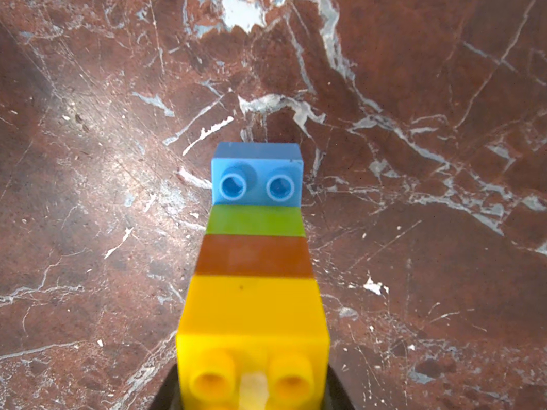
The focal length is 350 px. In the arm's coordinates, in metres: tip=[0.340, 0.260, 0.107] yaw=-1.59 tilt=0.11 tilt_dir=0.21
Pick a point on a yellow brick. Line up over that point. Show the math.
Yellow brick: pixel (251, 330)
Going straight down, the gripper lands at: (250, 378)
Error right in the image ≈ 0.001 m
Error up in the image ≈ 0.025 m
Image right, in the arm's axes = (cos(yaw), sin(yaw)) = (cos(-1.59), sin(-1.59)) = (-0.019, -1.000)
Image up, in the arm's axes = (-sin(yaw), cos(yaw)) = (1.000, -0.019)
Move = error right × image right + error up × image up = 0.001 × (-0.019, -1.000) + 0.025 × (1.000, -0.019) = (0.025, -0.001) m
Goal = tip + move = (0.340, 0.260) + (0.025, -0.001) = (0.365, 0.259) m
Length of the move = √(0.025² + (-0.001)²) = 0.025 m
Lined up already (within 0.02 m)? 0.025 ≥ 0.02, so no
